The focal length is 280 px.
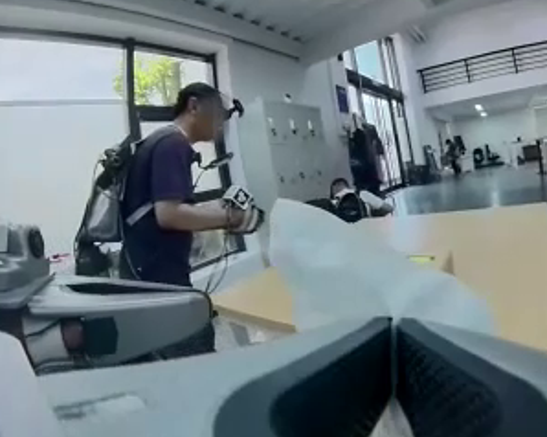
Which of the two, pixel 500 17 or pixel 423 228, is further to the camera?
pixel 500 17

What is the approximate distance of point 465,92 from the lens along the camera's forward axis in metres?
3.508

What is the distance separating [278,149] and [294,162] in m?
0.220

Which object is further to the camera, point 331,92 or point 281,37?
point 331,92

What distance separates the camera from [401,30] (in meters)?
2.453

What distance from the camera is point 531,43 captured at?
2.451 metres

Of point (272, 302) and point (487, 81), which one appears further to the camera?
point (487, 81)

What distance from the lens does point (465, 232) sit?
0.827 meters

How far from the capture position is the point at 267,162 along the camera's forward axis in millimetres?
2553

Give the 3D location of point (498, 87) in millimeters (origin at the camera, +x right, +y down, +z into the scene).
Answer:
(3401, -2124, 3071)

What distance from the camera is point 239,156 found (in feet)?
9.330

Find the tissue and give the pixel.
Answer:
(344,257)

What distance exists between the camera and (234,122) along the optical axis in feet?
9.166

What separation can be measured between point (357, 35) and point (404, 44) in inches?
80.34

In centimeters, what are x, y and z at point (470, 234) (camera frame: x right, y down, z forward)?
(66.7, 7.4, 79.8)

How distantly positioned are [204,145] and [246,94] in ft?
2.198

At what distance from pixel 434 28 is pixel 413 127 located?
1.901 m

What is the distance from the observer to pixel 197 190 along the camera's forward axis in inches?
111.81
